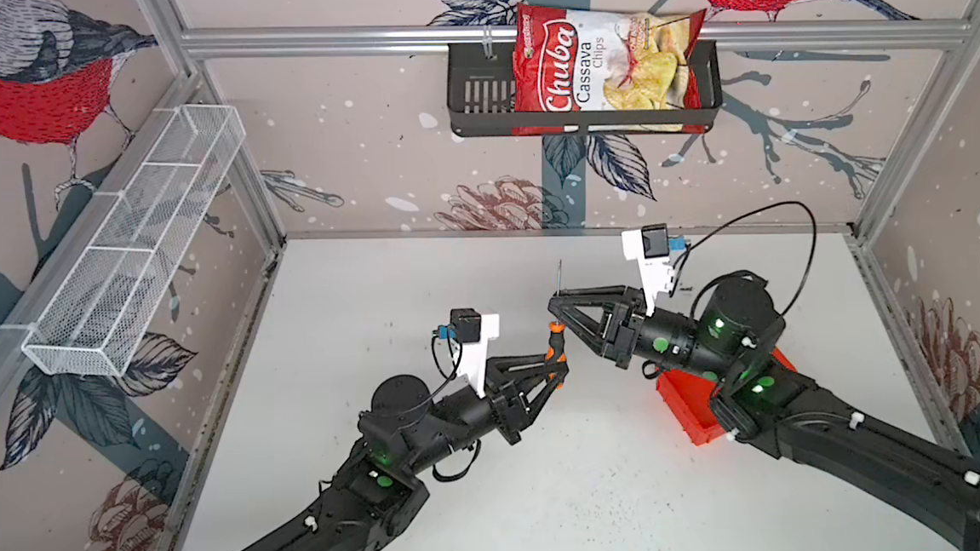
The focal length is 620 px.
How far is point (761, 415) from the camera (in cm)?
59.0
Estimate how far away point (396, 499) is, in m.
0.61
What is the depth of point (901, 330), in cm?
114.3
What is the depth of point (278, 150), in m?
1.12
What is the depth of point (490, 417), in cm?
66.7
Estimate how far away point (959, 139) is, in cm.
99.9
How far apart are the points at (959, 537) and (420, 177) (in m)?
0.98
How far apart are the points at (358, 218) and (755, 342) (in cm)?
90.3
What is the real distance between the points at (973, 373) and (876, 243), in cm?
36.5
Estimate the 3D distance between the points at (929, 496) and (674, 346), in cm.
24.9
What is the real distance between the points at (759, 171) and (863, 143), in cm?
18.1
